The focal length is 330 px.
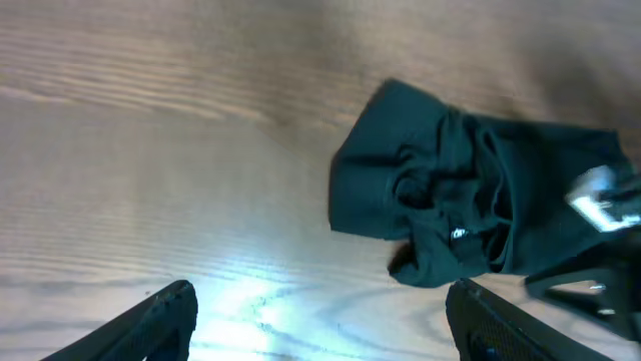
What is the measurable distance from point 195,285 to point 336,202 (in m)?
0.18

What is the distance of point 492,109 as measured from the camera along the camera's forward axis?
41.7 centimetres

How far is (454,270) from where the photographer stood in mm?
368

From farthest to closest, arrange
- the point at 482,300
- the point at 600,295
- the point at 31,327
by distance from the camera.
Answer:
the point at 31,327
the point at 600,295
the point at 482,300

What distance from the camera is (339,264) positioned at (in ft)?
1.24

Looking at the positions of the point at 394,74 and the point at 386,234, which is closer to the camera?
the point at 386,234

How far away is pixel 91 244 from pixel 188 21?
0.881 feet

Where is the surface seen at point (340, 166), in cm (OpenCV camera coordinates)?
(2.0, -1.6, 37.7)

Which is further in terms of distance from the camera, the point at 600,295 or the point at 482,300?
the point at 600,295

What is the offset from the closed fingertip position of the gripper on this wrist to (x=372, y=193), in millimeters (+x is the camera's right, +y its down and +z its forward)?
(57, -20, 272)

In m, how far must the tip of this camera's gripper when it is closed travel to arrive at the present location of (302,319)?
0.30

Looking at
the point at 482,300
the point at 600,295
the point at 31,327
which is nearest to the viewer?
the point at 482,300

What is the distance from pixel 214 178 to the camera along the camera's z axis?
36.5 cm

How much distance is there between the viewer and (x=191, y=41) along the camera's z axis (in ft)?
1.22

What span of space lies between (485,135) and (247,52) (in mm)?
297

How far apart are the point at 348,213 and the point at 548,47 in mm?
356

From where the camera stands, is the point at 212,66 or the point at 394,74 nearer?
the point at 212,66

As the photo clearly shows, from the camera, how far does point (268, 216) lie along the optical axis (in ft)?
1.22

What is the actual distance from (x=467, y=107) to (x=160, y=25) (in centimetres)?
38.1

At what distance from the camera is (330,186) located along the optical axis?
0.38 meters

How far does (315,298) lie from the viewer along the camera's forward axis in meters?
0.37

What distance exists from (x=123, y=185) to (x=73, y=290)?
0.12 metres

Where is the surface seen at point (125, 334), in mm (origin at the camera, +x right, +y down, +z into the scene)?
(-39, 30, 63)

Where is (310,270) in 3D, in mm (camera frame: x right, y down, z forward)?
(-13, 102, 373)

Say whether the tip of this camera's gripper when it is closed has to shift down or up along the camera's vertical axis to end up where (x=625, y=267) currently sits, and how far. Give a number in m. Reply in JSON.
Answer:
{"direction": "down", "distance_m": 0.031}

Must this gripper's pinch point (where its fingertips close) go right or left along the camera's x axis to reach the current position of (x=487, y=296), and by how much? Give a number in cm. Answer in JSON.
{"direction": "right", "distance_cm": 4.1}

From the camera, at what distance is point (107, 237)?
0.35 m
